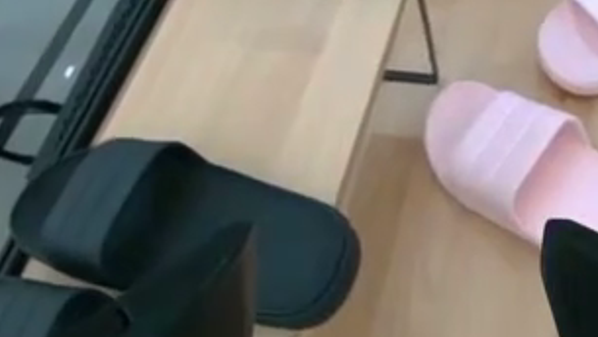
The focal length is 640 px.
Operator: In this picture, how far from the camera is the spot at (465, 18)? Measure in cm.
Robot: About 62.3 centimeters.
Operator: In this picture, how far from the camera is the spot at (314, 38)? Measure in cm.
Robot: About 46.8 centimeters.
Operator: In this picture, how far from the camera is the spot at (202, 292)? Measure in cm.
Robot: About 7.9 centimeters.
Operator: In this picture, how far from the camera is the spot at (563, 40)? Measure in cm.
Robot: About 54.4 centimeters.
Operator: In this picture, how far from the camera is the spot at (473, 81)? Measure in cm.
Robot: About 58.6 centimeters.
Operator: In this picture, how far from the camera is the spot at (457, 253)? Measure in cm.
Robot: About 51.4 centimeters.
